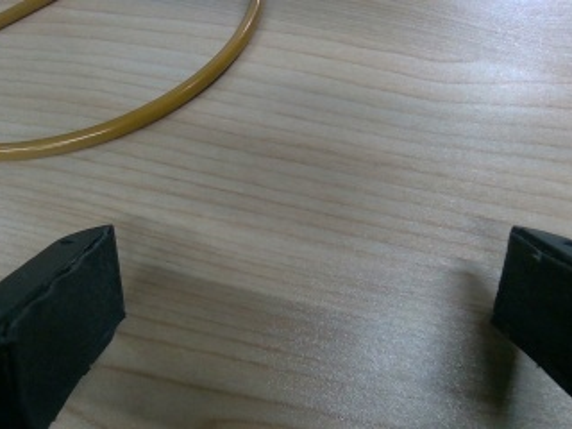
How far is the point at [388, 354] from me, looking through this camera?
Maybe 4.7 inches.
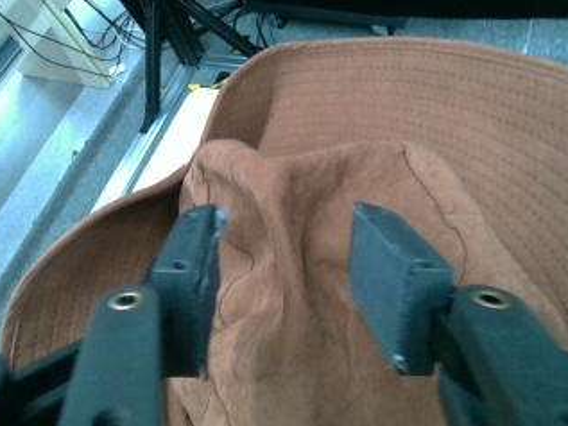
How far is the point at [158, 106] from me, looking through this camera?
Maybe 53.3 inches.
